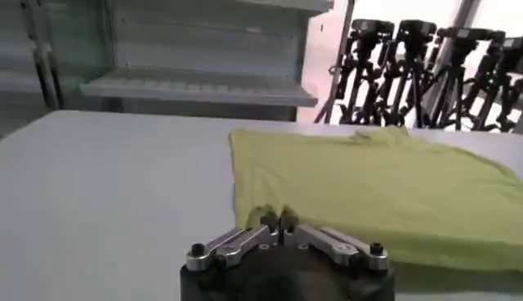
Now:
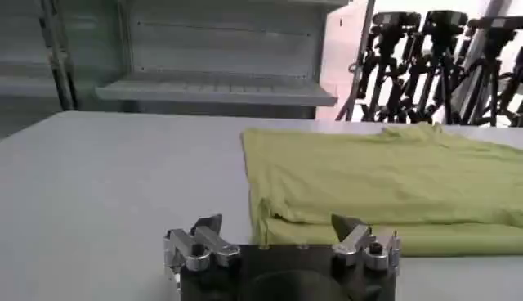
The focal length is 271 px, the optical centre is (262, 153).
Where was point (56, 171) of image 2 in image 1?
[61, 169]
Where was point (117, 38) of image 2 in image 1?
[100, 34]
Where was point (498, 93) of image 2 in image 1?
[463, 97]
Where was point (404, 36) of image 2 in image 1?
[380, 42]
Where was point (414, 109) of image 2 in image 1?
[388, 110]
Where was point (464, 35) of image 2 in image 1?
[434, 43]
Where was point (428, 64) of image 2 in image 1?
[401, 69]
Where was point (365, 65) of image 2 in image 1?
[344, 68]
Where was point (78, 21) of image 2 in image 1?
[62, 17]
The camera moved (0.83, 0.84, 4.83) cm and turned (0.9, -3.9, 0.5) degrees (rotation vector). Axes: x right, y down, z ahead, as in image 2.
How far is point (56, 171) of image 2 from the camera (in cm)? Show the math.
In image 1: (61, 169)
Lens distortion: small
Corrected for the turn = (61, 169) rotated by (-0.9, 3.9, -0.5) degrees = (88, 174)
Shift in x = 88 − 56 = 32 px
Pixels from centre = 88 − 262 = -174 px
Depth = (focal length × move right − pixels from centre × move ahead) ÷ shift = (271 × 0.83 − (-174) × 4.83) ÷ 32 = (224.93 − (-840.42)) ÷ 32 = 1065.35 ÷ 32 = 33.3 cm
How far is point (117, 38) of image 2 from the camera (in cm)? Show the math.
In image 1: (100, 34)
Lens distortion: small
Corrected for the turn = (100, 34) rotated by (-0.9, 3.9, -0.5) degrees = (124, 45)
Shift in x = 124 − 117 = 7 px, too small to triangulate
Depth by eye ≈ 117.5 cm
